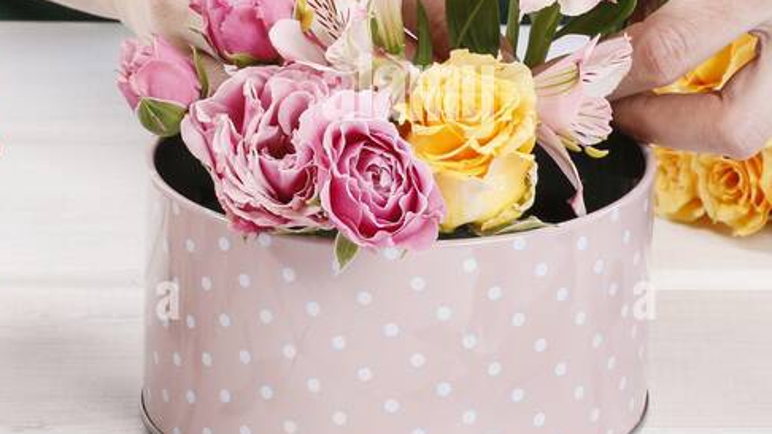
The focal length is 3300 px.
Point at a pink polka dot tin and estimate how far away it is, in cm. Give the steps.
Pixel: (399, 347)
Edges: (146, 356), (647, 344)
Size in the image = √((647 − 146)² + (356 − 344)²) = 501 px
Real size ≈ 13.6 cm
Depth = focal length × real size / size in the image = 3300 × 13.6 / 501 = 89.6 cm
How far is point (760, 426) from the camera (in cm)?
95.8
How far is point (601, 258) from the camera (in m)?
0.90
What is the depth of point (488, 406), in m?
0.90
